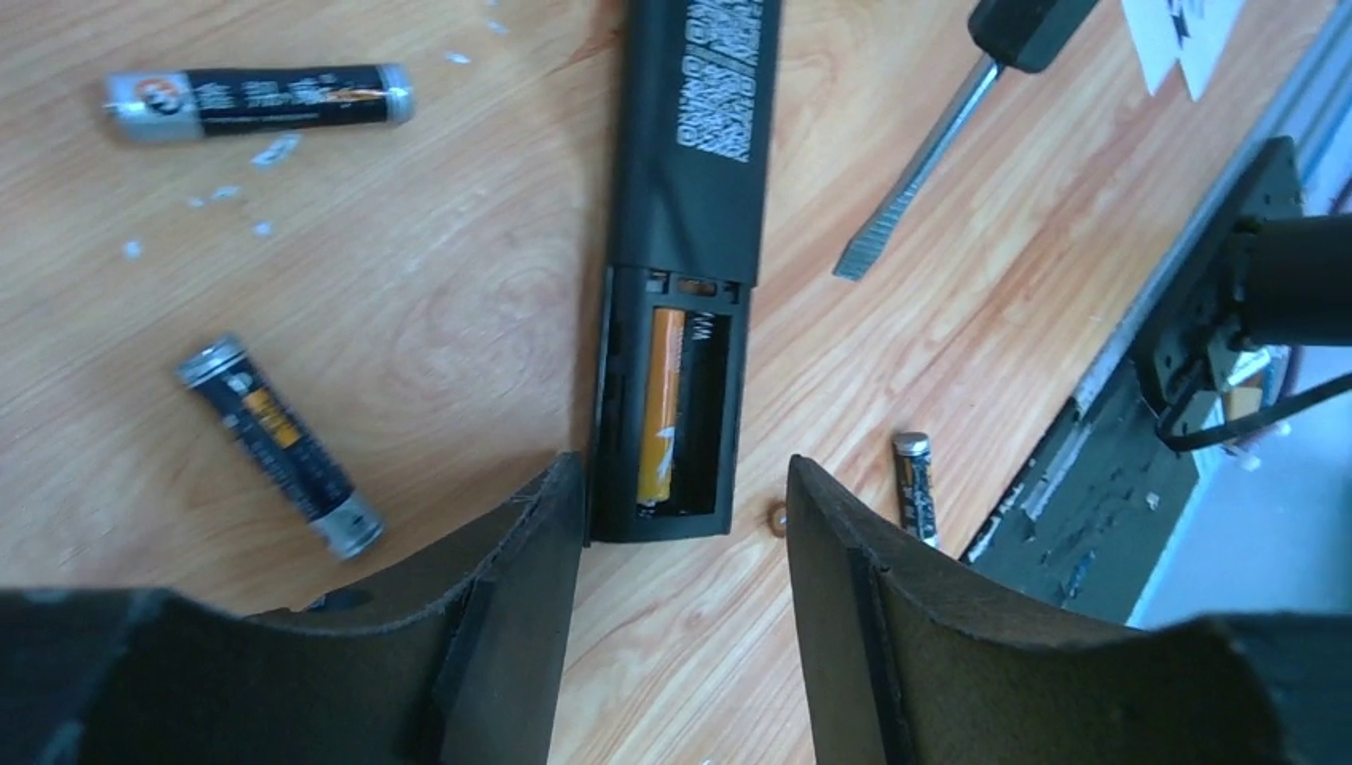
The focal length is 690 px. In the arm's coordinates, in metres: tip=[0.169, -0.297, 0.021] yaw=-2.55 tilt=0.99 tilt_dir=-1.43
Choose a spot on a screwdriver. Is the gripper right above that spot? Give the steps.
Screwdriver: pixel (1025, 51)
Spot straight below the gripper: (670, 466)
Offset right in the picture: about 0.008 m
Offset up in the picture: about 0.066 m
Picture right, in the arm's axes = (cos(yaw), sin(yaw)) = (cos(-2.55), sin(-2.55)) = (-0.830, -0.558)
Picture up, in the arm's axes = (-sin(yaw), cos(yaw)) = (0.558, -0.830)
Move = offset right * picture right + offset up * picture up = 0.008 * (-0.830, -0.558) + 0.066 * (0.558, -0.830) = (0.030, -0.059) m
New position = tip + move = (0.169, -0.297) + (0.030, -0.059) = (0.199, -0.356) m
Length of the move = sqrt(0.030^2 + (-0.059)^2) = 0.066 m
Lined up (within 0.02 m)? 0.066 >= 0.02, so no
